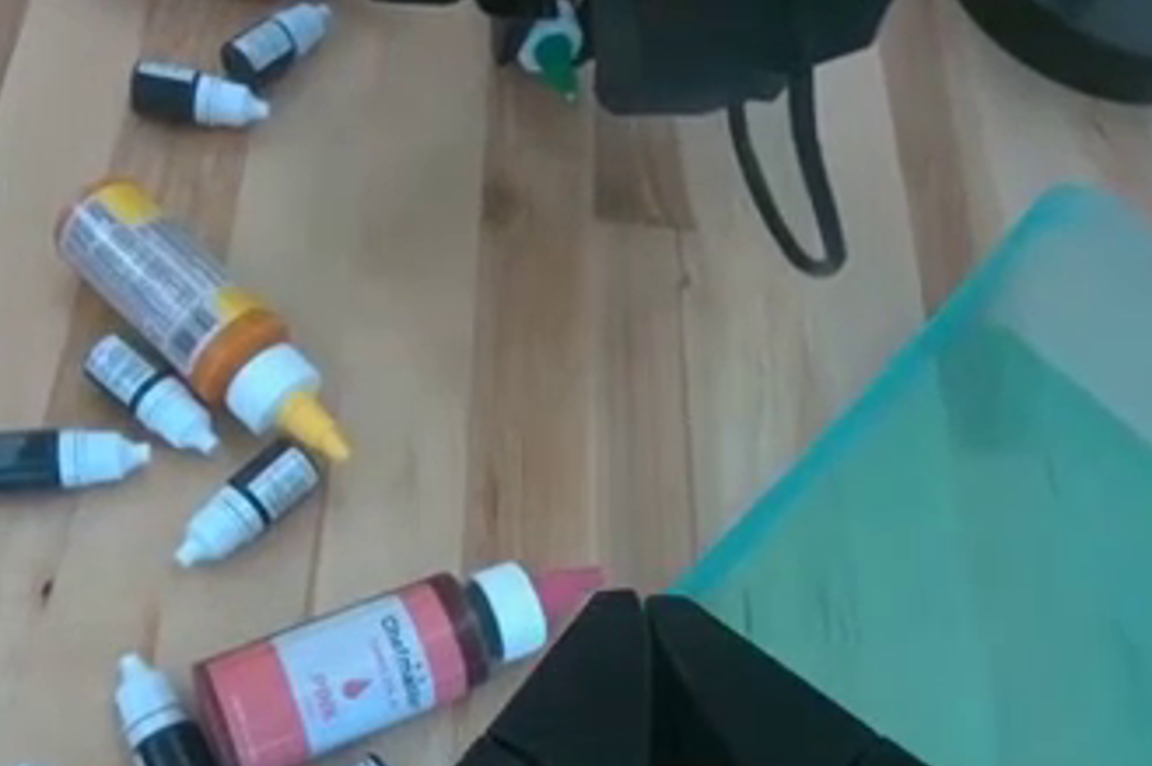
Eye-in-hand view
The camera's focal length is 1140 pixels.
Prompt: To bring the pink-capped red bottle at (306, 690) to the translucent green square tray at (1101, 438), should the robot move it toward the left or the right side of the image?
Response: right

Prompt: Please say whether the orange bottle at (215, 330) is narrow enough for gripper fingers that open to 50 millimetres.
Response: yes

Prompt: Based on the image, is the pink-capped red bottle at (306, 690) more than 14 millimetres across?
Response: yes

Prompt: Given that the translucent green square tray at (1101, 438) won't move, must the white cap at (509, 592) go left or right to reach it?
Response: right

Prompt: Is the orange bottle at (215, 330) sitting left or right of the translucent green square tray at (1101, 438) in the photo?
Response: left

